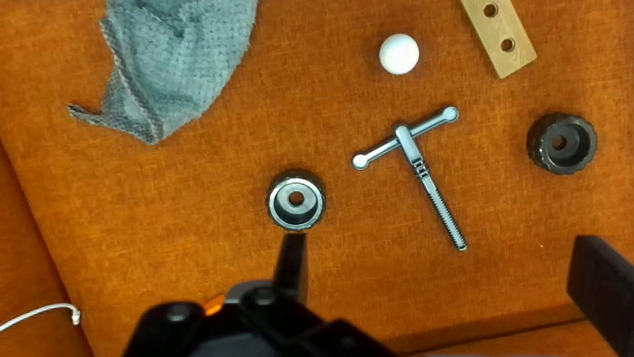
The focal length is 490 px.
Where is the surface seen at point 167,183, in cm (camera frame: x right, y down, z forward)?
(-14.9, 0.5, 49.8)

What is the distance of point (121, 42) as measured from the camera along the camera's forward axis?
41.4cm

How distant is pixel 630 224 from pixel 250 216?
40.5cm

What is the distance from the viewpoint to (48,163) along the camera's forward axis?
0.503 meters

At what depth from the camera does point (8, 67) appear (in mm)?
484

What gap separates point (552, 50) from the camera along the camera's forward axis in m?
0.462

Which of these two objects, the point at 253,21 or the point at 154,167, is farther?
the point at 154,167

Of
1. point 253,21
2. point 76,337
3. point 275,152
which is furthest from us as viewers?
point 76,337

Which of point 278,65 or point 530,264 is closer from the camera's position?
point 278,65

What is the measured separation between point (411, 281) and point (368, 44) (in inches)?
9.97

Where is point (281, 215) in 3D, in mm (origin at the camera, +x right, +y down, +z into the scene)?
(-34, 37, 483)

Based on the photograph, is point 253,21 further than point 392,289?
No

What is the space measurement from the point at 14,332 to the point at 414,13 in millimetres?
498

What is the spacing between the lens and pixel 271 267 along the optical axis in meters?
0.519

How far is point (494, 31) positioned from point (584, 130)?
0.421 feet

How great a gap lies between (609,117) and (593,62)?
0.193 ft

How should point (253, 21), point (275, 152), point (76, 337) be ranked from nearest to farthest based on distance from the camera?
point (253, 21) → point (275, 152) → point (76, 337)

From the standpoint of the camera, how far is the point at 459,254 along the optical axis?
20.20 inches

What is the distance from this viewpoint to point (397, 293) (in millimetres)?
525

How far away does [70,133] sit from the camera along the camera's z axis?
1.612 feet

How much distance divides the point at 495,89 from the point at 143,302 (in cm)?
42.8

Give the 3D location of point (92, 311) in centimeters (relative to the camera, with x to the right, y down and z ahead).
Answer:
(-24.5, 14.6, 54.7)

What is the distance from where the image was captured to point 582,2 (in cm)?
45.3
